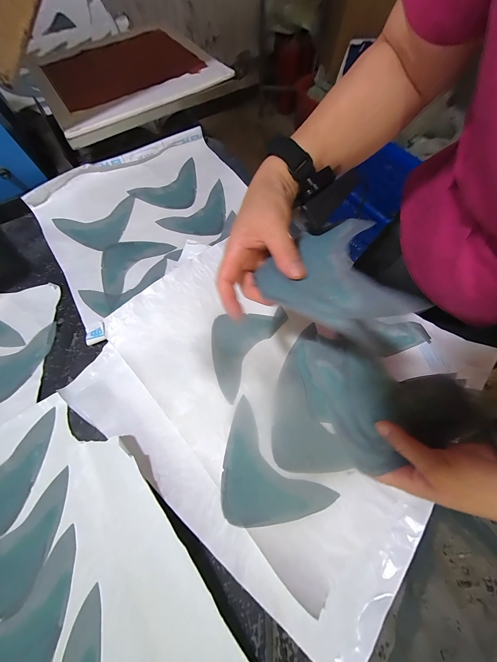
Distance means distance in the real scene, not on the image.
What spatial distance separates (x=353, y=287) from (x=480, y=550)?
14.15 inches

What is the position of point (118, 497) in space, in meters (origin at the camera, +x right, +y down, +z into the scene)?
(-0.182, 0.233, 0.317)

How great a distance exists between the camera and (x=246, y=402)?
352mm

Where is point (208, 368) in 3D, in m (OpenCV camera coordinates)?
(-0.066, 0.062, 0.376)

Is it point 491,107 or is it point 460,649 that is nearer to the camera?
point 491,107

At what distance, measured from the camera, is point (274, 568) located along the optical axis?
0.869ft

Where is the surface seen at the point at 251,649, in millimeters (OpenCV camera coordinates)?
(4, 354, 252)

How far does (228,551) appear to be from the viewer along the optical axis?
27.7cm

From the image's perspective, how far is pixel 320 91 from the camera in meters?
1.410

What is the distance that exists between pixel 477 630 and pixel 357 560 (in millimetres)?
138

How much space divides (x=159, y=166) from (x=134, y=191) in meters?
0.089

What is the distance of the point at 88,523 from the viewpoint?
300 mm

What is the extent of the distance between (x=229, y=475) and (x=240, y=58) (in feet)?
7.942

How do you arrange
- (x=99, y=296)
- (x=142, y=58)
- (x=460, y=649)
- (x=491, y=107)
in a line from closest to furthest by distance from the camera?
(x=491, y=107) → (x=460, y=649) → (x=99, y=296) → (x=142, y=58)

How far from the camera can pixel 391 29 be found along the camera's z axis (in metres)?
0.219

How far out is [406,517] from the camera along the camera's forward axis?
274 mm

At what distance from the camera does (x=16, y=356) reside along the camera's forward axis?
38.8cm

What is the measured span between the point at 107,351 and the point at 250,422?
0.266 m

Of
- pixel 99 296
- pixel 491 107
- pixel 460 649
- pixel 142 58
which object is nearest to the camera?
pixel 491 107

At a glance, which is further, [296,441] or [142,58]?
[142,58]

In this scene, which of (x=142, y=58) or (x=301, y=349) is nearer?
(x=301, y=349)

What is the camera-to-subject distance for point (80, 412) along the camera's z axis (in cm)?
34.6

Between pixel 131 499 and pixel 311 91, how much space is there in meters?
2.109
